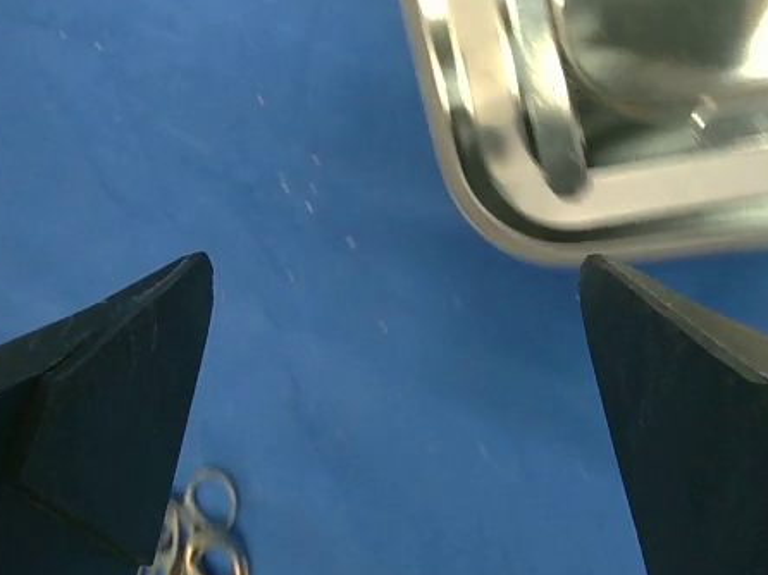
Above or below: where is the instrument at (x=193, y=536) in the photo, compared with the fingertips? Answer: below
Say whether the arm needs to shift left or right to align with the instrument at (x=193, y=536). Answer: left
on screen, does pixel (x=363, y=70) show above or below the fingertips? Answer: above
